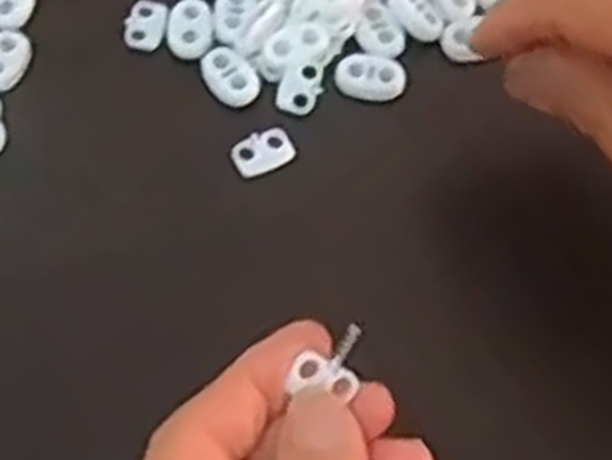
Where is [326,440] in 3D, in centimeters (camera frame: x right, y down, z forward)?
(0.5, 4.9, 25.9)

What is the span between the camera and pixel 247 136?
35.4 centimetres

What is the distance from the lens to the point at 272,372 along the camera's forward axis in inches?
10.42

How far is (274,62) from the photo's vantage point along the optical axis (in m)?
0.362

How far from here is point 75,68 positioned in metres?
0.365

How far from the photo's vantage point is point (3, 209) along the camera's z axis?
340mm

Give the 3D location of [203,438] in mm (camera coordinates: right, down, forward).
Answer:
(-23, 47, 250)

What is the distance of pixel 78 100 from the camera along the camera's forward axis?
36.1 cm

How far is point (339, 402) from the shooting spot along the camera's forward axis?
26.8 cm

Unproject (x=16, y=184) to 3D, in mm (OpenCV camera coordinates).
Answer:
(-91, -14, 345)

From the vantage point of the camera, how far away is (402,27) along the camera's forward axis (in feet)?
1.217

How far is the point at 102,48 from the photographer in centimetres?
36.9

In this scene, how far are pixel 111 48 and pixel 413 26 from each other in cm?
10.2
